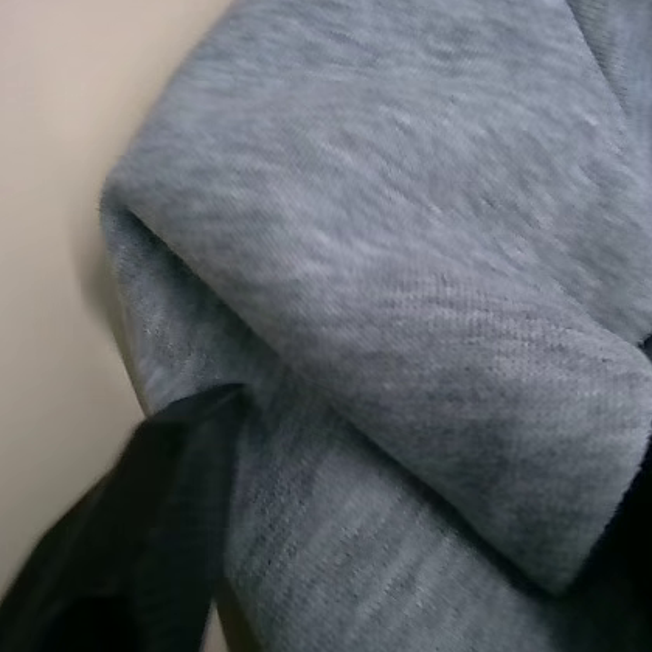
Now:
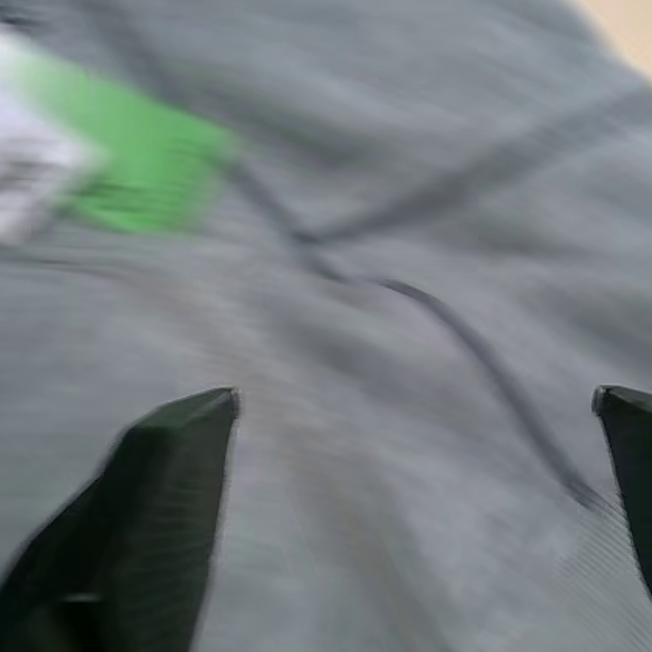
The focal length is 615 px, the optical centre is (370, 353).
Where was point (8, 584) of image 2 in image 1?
on the gripper
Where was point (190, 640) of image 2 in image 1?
on the gripper
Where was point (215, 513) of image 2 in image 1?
on the gripper
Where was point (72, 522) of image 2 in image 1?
on the gripper
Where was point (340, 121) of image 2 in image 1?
out of view
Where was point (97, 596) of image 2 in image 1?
on the gripper
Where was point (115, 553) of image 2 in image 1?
on the gripper
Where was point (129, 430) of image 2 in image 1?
on the gripper
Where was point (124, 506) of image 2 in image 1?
on the gripper
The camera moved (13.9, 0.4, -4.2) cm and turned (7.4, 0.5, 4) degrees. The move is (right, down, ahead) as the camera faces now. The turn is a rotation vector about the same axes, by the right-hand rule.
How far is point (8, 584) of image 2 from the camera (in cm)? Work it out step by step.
Same point in image 1: it moves with the camera, so can't triangulate
Estimated depth ≈ 5.9 cm
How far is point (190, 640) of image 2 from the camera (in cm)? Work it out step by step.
Same point in image 1: it moves with the camera, so can't triangulate
Estimated depth ≈ 7.6 cm
